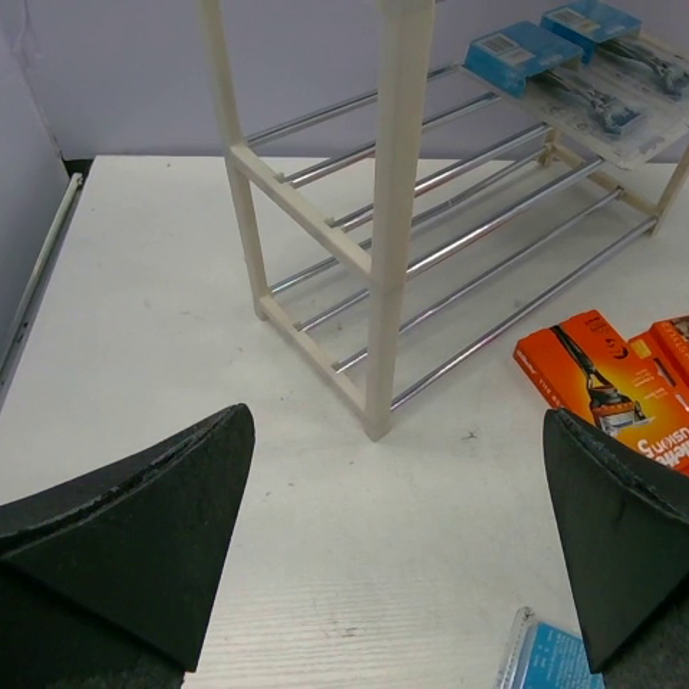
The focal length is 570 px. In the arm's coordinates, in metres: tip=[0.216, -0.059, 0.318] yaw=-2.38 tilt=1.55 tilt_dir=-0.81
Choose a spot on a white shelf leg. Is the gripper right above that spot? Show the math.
White shelf leg: pixel (416, 32)
Where the gripper would land: (371, 645)
Offset right in the image ≈ -0.001 m
Offset up in the image ≈ 0.157 m
Image right, in the arm's axes = (cos(yaw), sin(yaw)) = (cos(-2.38), sin(-2.38)) = (-0.724, -0.690)
Image up, in the arm's axes = (-sin(yaw), cos(yaw)) = (0.690, -0.724)
Move = offset right * image right + offset up * image up = -0.001 * (-0.724, -0.690) + 0.157 * (0.690, -0.724) = (0.109, -0.113) m
Goal = tip + move = (0.216, -0.059) + (0.109, -0.113) = (0.325, -0.172) m
Length of the move = sqrt(0.109^2 + (-0.113)^2) = 0.157 m
Lined up (within 0.02 m)? 0.157 >= 0.02, so no
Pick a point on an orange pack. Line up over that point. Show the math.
Orange pack: pixel (583, 366)
Where the gripper would land: (371, 645)
Offset right in the image ≈ 0.180 m
Offset up in the image ≈ 0.237 m
Image right, in the arm's axes = (cos(yaw), sin(yaw)) = (cos(-2.38), sin(-2.38)) = (-0.724, -0.690)
Image up, in the arm's axes = (-sin(yaw), cos(yaw)) = (0.690, -0.724)
Move = offset right * image right + offset up * image up = 0.180 * (-0.724, -0.690) + 0.237 * (0.690, -0.724) = (0.033, -0.296) m
Goal = tip + move = (0.216, -0.059) + (0.033, -0.296) = (0.249, -0.355) m
Length of the move = sqrt(0.033^2 + (-0.296)^2) = 0.298 m
Lined up before the move (within 0.02 m)? 0.298 >= 0.02, so no
